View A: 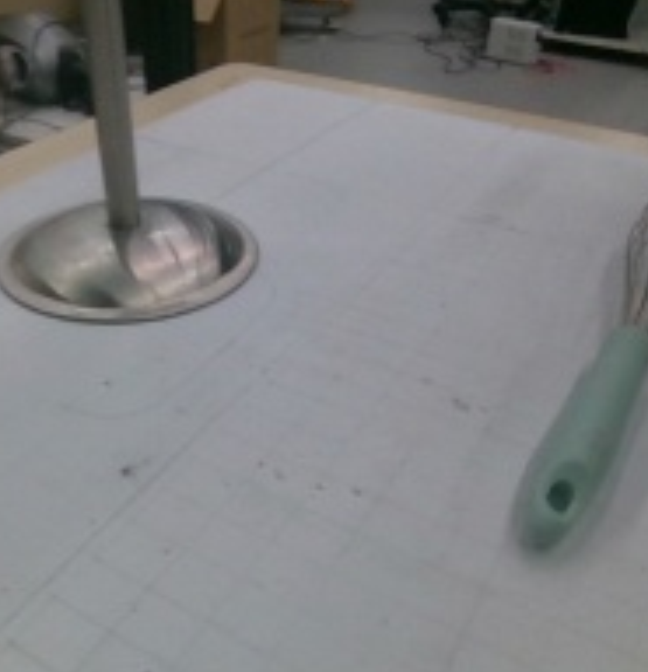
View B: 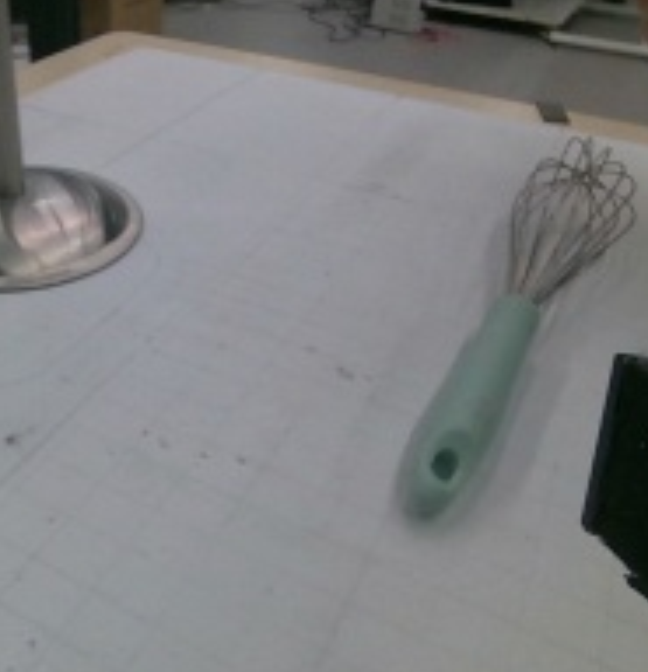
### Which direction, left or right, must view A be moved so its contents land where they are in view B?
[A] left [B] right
A

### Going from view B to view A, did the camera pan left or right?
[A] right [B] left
B

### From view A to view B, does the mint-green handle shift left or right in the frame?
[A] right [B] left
B

